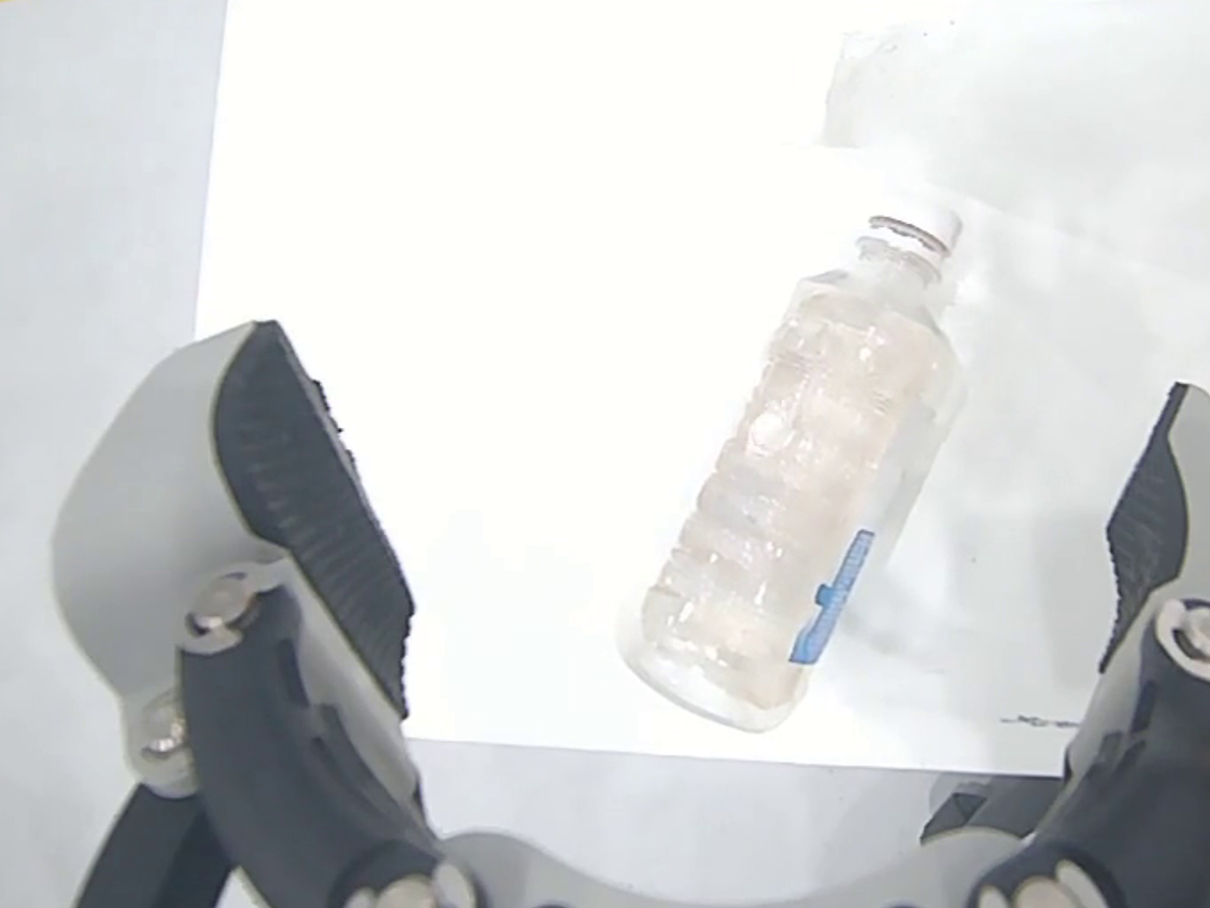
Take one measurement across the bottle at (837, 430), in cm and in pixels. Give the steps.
Real size ≈ 18.0 cm
Endpoints: (700, 710), (947, 208)
Apparent size = √((947 − 700)² + (710 − 208)²) = 559 px
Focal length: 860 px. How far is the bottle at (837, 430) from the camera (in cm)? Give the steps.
Depth = focal length × real size ÷ apparent size = 860 × 18.0 ÷ 559 = 27.7 cm
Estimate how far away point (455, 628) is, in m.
0.338
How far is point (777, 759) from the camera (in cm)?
30.9
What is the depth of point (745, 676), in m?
0.261
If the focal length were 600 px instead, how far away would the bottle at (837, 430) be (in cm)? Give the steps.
Depth = focal length × real size ÷ apparent size = 600 × 18.0 ÷ 559 = 19.3 cm
